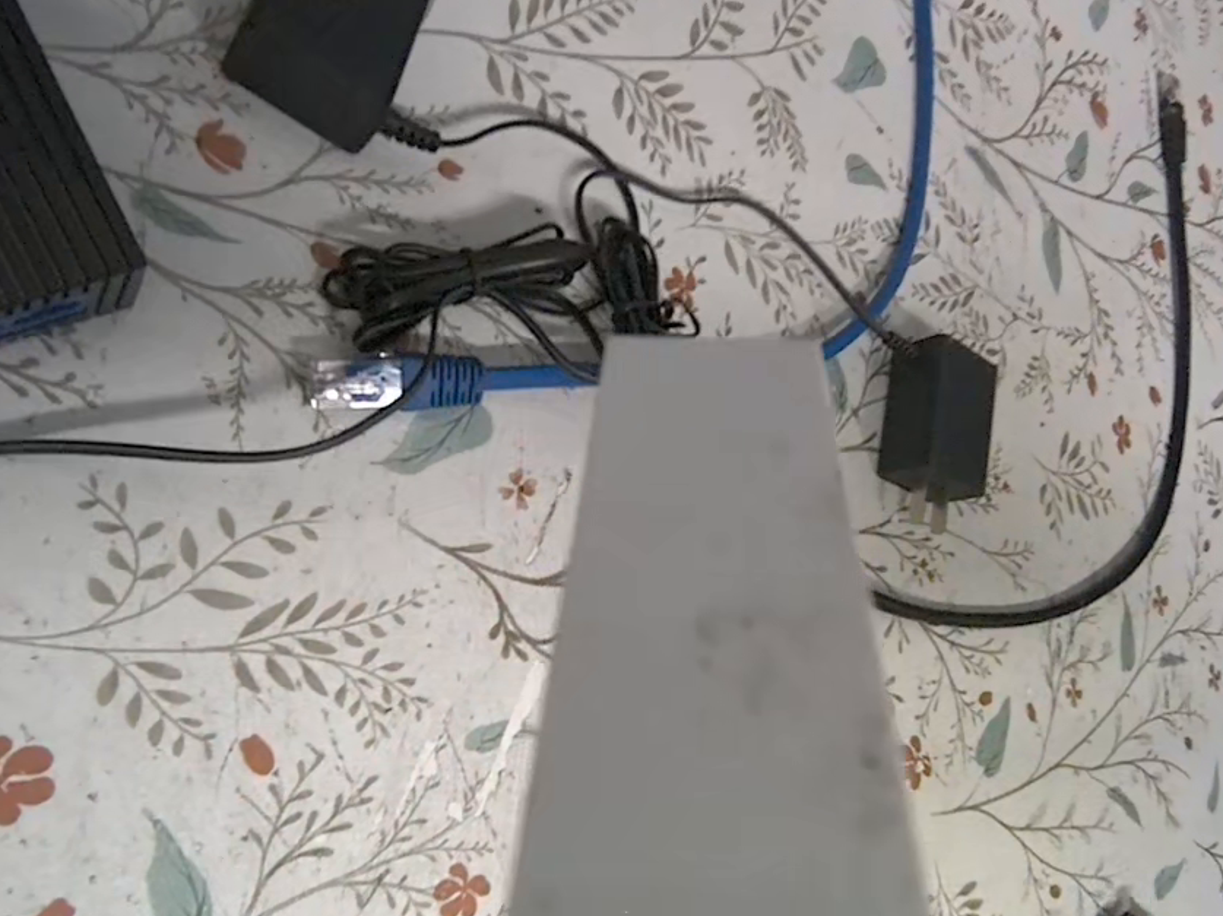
### Does the width of the plug at [944, 384] fall short of 0.019 m? True or false?
False

### Toward which side of the image, left or right, must the plug at [944, 384] move to be horizontally centred?
left

